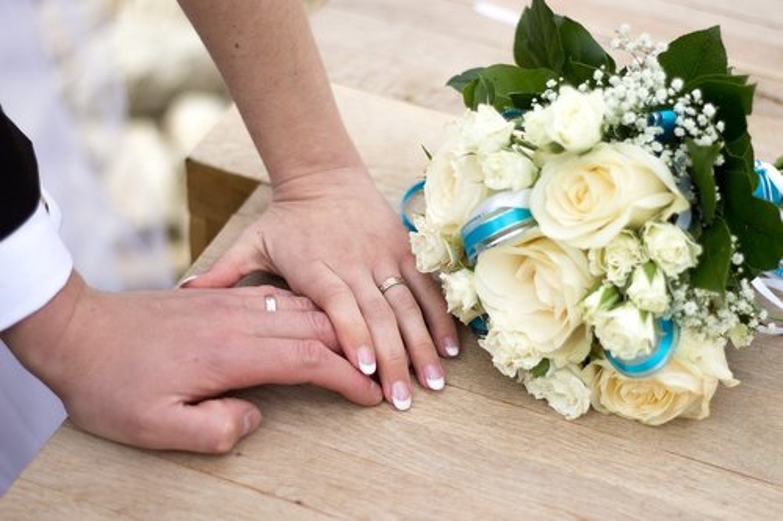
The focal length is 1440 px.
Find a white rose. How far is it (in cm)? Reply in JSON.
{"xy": [602, 194], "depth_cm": 79.4}
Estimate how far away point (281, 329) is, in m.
0.885
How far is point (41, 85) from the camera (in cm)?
107.6
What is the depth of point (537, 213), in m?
0.807
